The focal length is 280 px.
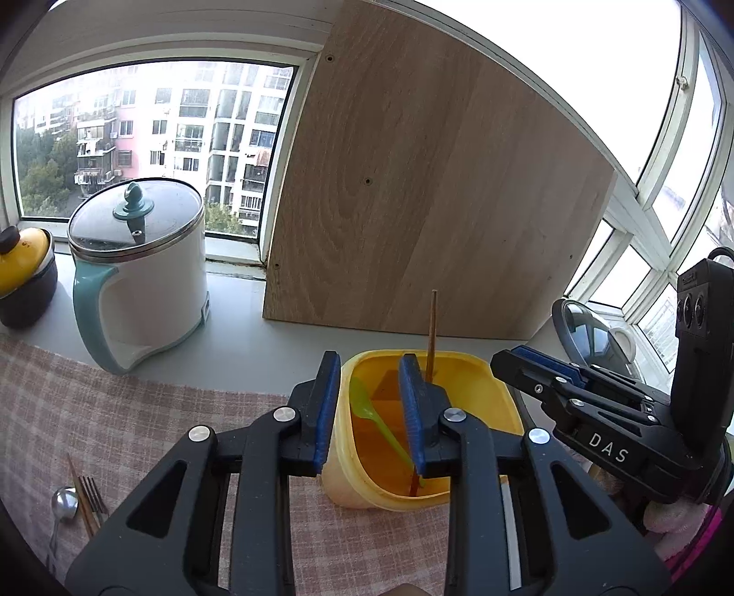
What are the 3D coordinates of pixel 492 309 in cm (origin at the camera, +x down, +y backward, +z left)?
(3.4, -45.3, -21.4)

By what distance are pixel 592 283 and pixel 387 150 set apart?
821mm

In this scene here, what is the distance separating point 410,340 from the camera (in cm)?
42.9

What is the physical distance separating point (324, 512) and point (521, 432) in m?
0.192

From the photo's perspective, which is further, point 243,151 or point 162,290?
point 243,151

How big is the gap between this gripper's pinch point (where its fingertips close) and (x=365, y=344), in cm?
26.6

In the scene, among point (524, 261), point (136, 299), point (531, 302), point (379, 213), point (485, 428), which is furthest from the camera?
point (531, 302)

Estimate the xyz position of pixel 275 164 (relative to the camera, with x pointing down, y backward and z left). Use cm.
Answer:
(-16.9, -34.2, 12.6)

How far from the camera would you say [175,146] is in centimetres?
30.7

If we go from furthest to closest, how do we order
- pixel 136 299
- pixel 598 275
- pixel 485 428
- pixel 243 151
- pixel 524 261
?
pixel 598 275 > pixel 524 261 > pixel 243 151 > pixel 136 299 > pixel 485 428

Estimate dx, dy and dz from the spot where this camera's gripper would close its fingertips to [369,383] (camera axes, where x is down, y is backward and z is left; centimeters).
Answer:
(4.1, -9.0, -0.1)

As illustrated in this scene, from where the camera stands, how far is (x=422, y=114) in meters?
0.262

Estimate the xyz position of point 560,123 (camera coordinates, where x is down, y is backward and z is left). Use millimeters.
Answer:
(-243, -286, -281)

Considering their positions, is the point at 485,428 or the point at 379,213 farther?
the point at 379,213

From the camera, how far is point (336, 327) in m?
0.401

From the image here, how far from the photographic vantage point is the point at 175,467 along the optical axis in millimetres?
51

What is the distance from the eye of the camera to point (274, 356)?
1.071 feet

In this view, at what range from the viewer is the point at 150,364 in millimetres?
246

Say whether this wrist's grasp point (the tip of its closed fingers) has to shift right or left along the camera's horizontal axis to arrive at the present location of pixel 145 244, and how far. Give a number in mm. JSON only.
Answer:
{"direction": "left", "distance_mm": 188}

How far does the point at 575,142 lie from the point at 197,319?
1.937ft

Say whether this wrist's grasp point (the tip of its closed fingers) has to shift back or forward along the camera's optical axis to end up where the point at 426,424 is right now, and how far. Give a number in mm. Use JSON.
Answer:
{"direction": "back", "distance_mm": 55}

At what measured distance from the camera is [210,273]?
39.1 centimetres

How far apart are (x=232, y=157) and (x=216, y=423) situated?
35.2cm

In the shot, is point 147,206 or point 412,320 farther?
point 412,320

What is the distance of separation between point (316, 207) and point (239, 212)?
18.8 centimetres

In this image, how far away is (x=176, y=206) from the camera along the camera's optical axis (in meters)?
0.237

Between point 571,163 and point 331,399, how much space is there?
0.470 m
